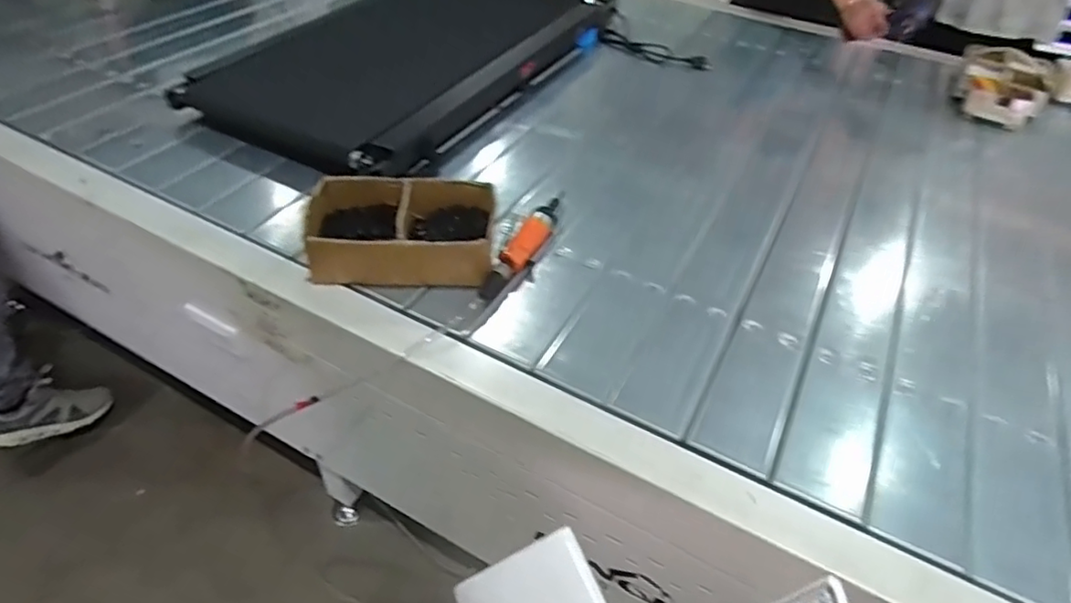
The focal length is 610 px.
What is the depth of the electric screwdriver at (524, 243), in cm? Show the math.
Opposite edges: (560, 198), (483, 301)
Physical size across the line of sight ≈ 19.5 cm
Apparent size = √((560 − 483)² + (301 − 198)²) = 129 px
Distance = focal length × physical size / apparent size = 610 × 19.5 / 129 = 92.2 cm
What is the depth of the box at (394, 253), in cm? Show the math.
Opposite edges: (303, 231), (492, 236)
Physical size across the line of sight ≈ 27.6 cm
Apparent size = √((492 − 303)² + (236 − 231)²) = 189 px
Distance = focal length × physical size / apparent size = 610 × 27.6 / 189 = 89.1 cm
